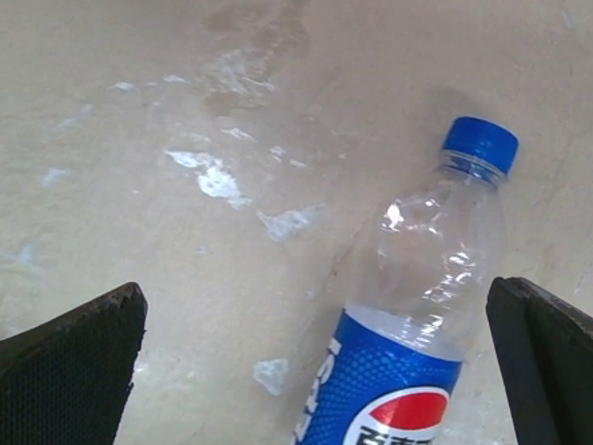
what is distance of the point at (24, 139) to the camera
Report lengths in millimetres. 269
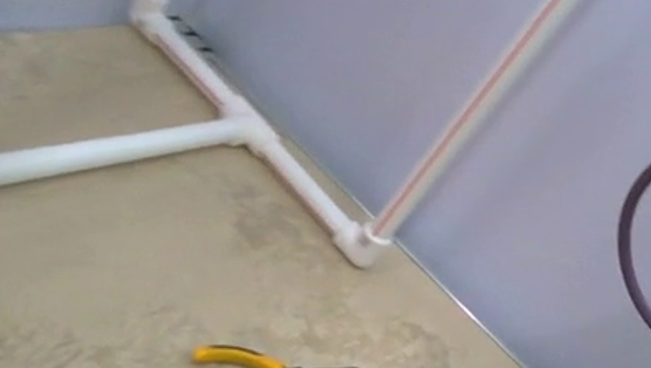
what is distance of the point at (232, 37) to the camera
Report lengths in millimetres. 991
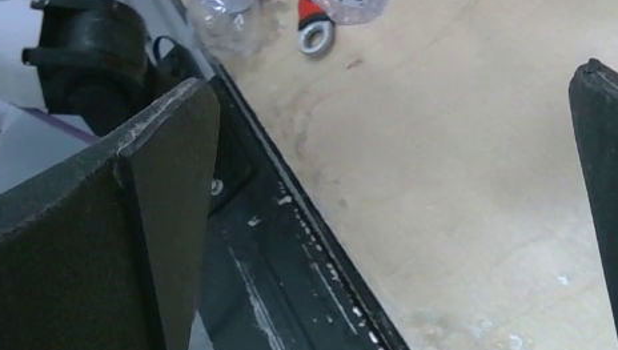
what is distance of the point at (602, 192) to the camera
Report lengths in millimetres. 110
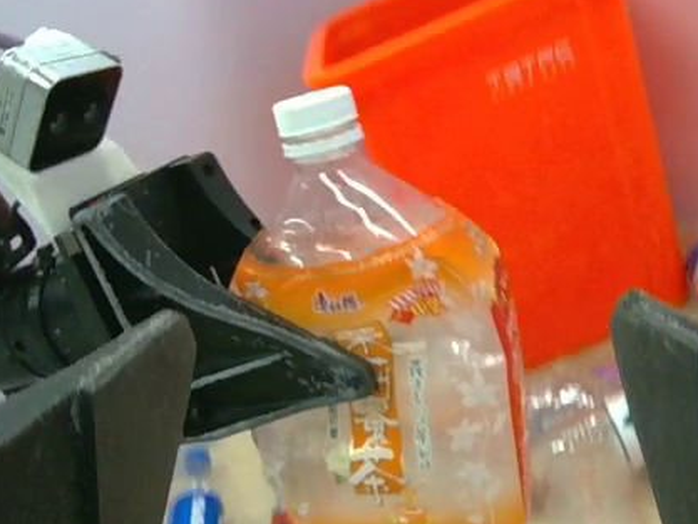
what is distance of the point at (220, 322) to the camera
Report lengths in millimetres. 271
